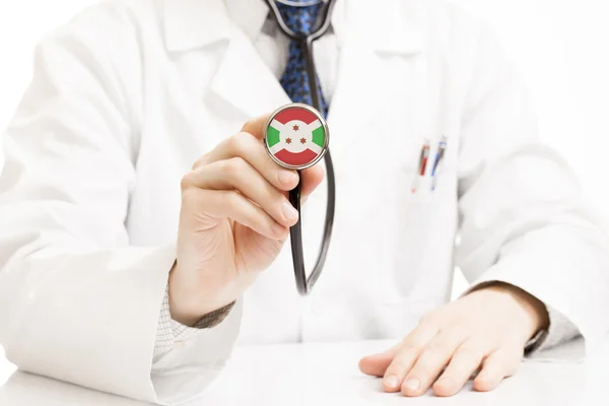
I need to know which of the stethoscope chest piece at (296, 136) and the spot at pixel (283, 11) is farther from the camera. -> The spot at pixel (283, 11)
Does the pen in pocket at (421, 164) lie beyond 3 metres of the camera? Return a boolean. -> False
